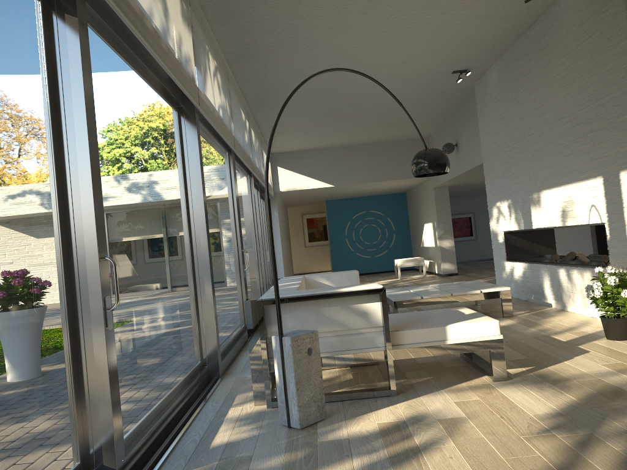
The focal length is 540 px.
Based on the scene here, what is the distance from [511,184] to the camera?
269 inches

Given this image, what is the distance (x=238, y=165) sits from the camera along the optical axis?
6805mm

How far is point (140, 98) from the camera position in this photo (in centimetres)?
323

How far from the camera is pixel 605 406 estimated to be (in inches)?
106

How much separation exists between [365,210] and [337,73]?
8712 millimetres

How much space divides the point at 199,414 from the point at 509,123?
17.2 ft

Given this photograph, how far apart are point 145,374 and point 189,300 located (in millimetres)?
1133

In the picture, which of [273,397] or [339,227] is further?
[339,227]

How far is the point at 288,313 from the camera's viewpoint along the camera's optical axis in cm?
331

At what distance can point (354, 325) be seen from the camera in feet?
10.8

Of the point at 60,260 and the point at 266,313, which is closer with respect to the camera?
the point at 60,260

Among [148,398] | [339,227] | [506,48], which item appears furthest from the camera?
[339,227]

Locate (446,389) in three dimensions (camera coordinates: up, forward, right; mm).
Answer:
(-965, 3243, 792)

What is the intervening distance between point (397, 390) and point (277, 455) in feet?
3.58

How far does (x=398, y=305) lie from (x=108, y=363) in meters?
3.80

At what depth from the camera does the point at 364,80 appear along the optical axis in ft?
23.6

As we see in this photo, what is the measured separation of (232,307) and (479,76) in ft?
15.6

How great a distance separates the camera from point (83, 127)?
89.8 inches

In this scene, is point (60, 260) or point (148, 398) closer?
point (60, 260)

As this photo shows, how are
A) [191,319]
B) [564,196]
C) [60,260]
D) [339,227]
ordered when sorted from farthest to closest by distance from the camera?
[339,227] > [564,196] > [191,319] > [60,260]

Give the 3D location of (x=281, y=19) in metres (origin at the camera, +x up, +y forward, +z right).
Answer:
(1.93, 5.02, -0.30)

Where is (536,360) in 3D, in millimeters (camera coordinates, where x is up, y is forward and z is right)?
(-908, 3731, 1529)

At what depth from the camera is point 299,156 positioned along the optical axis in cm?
1187
